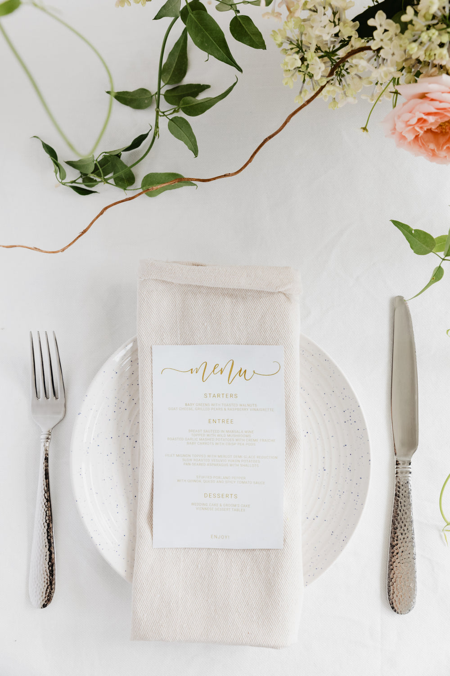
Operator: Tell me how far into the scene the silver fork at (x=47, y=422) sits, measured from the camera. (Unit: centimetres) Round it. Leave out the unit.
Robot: 47
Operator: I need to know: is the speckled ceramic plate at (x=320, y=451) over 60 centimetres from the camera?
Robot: no
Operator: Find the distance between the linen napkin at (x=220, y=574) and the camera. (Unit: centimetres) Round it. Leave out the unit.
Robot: 42
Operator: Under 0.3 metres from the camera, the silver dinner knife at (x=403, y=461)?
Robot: no
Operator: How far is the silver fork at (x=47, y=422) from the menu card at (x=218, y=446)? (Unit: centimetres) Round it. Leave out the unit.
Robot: 14
